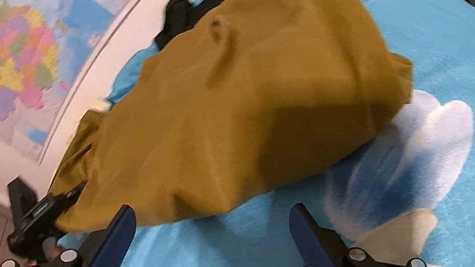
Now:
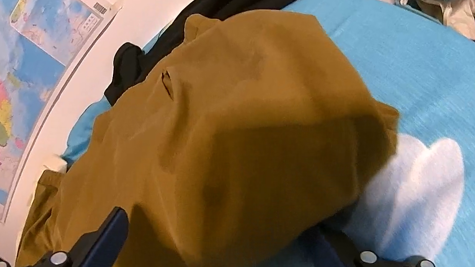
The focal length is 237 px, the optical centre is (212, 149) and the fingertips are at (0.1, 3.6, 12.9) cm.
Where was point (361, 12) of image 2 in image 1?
out of view
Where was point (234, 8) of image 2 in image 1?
out of view
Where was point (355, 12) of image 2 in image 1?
out of view
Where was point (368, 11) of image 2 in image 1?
out of view
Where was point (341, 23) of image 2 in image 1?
out of view
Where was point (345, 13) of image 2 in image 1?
out of view
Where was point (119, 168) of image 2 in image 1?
[163, 105]
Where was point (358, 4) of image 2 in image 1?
out of view
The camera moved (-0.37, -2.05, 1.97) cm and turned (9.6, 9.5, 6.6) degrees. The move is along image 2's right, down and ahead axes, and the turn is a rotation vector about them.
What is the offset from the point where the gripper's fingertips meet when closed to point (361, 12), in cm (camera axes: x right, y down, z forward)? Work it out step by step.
Match in image 1: out of view, so can't triangulate
Depth: about 14.0 cm
Right of the camera: about 12.2 cm
Down from the camera: about -11.2 cm
Offset = (right, down, depth) - fingertips = (12.2, -11.2, 14.0) - (0.1, 3.6, 12.9) = (12.1, -14.8, 1.1) cm
Between the fingers? no
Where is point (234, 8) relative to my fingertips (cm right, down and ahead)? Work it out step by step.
Match in image 1: out of view, so can't triangulate
Depth: about 27.3 cm
Right of the camera: about 3.0 cm
Down from the camera: about -18.5 cm
Offset = (right, down, depth) - fingertips = (3.0, -18.5, 27.3) - (0.1, 3.6, 12.9) = (2.9, -22.1, 14.4) cm
Between the fingers? no
